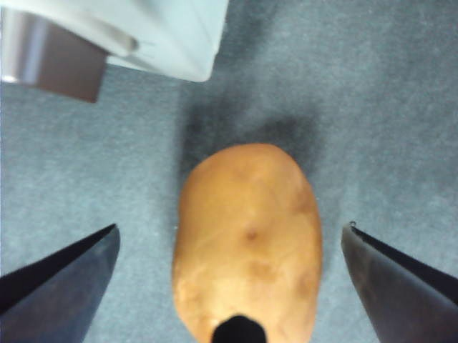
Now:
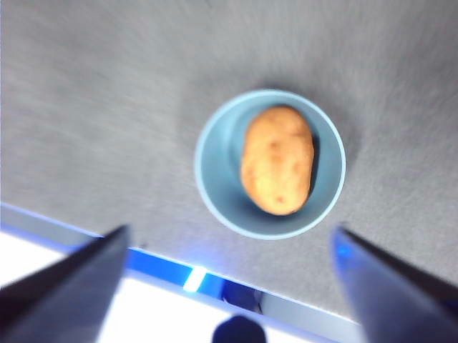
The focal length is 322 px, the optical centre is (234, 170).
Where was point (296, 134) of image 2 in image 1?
moved
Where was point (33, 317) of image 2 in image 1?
on the gripper
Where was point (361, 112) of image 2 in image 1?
out of view
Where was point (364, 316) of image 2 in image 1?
on the gripper
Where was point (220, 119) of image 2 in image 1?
out of view
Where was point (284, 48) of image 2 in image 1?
out of view
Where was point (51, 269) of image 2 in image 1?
on the gripper
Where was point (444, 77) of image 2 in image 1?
out of view
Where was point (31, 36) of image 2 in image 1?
out of view
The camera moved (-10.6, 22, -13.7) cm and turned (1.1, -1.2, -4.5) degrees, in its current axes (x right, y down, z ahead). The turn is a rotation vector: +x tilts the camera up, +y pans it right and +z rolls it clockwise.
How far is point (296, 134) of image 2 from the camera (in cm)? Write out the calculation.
In image 1: it moved, so can't triangulate
Depth by eye ≈ 25.4 cm
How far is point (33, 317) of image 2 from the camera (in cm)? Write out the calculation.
In image 1: it moves with the camera, so can't triangulate
Depth by eye ≈ 5.4 cm
